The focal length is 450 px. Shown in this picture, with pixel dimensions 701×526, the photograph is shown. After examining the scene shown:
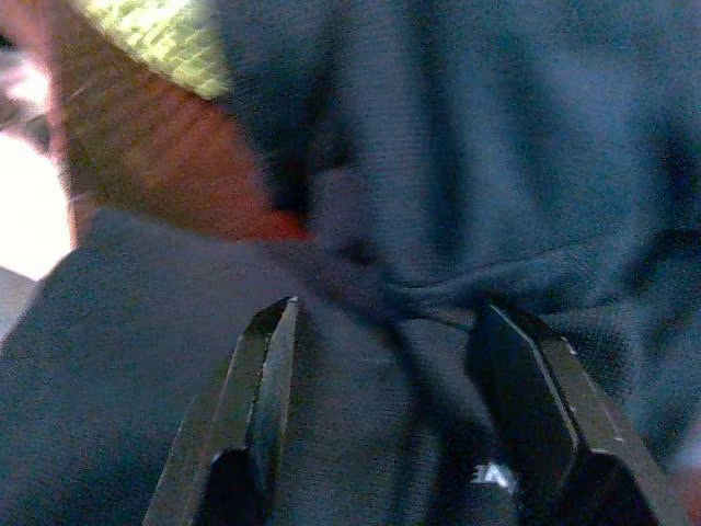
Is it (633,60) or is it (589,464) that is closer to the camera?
(589,464)

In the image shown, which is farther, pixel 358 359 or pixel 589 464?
pixel 358 359

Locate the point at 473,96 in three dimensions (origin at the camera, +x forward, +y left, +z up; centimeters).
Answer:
(9.2, -2.6, 3.3)

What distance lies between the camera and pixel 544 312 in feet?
0.343

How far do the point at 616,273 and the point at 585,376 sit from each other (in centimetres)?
3.7

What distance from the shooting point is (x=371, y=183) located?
0.308ft

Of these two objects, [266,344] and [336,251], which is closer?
[266,344]

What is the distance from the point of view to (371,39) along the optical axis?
91mm

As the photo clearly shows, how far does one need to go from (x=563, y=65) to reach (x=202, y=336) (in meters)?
0.097

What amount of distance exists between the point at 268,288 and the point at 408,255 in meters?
0.036

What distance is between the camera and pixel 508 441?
8.8 centimetres

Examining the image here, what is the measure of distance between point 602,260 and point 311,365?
71mm

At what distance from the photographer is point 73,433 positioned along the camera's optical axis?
0.280 ft

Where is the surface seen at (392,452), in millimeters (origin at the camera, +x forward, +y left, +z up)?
(95, -9, -42)

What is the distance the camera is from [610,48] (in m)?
0.095

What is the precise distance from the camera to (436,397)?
100 millimetres

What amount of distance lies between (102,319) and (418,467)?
0.255 feet

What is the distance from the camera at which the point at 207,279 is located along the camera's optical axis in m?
0.111

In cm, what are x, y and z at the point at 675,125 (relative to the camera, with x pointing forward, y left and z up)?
(9.6, -7.1, 2.9)

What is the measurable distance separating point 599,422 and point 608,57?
0.246 feet

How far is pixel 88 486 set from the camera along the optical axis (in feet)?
0.276
